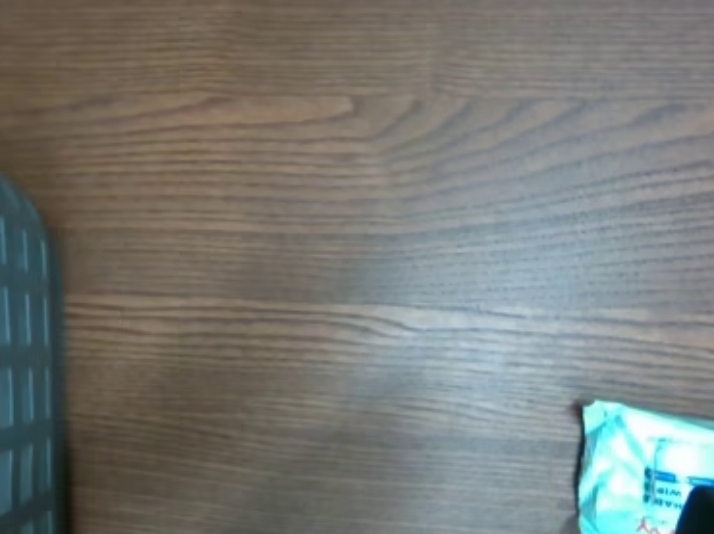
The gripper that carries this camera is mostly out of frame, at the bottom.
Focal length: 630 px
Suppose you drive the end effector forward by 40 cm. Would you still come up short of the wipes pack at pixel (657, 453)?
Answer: No
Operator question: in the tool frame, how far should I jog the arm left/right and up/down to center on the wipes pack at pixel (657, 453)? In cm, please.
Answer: Right 17.8 cm / down 13.4 cm
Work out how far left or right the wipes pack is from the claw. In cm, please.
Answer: Right 17.8 cm
